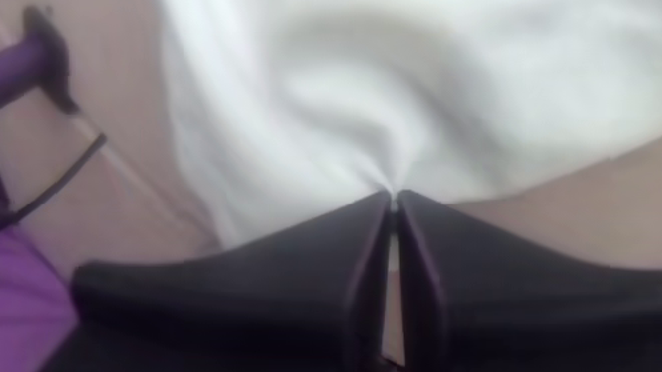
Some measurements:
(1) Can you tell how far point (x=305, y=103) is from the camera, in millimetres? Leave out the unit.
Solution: 140
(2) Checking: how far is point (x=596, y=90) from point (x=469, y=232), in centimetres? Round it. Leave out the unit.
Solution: 6
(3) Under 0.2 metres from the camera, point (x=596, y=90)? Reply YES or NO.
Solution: YES
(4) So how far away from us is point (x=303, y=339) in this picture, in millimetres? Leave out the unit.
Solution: 42
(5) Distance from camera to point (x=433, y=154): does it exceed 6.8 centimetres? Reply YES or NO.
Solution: YES
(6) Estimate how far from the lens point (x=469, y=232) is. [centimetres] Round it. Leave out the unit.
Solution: 7
